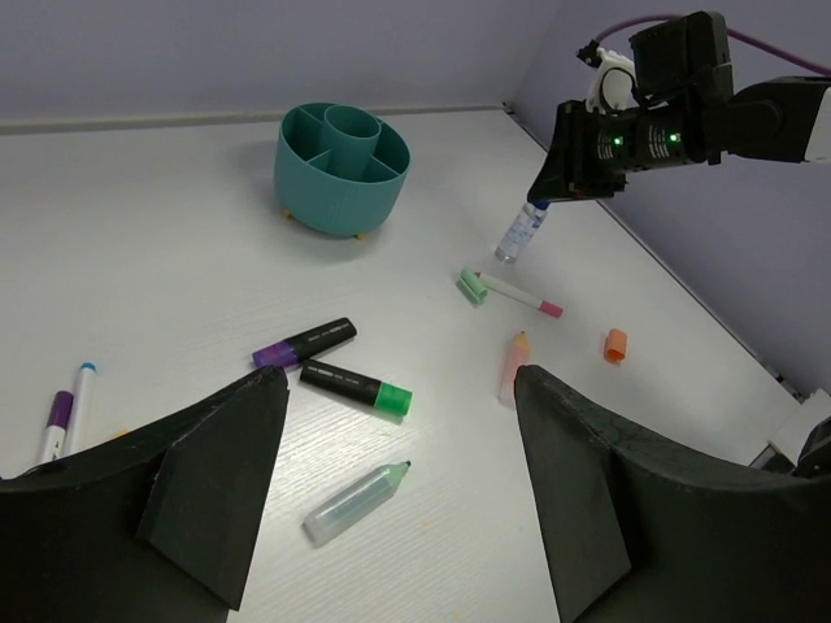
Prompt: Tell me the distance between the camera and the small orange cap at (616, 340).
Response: 630 mm

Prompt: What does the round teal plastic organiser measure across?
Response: 133 mm

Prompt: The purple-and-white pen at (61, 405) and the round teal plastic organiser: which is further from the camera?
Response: the round teal plastic organiser

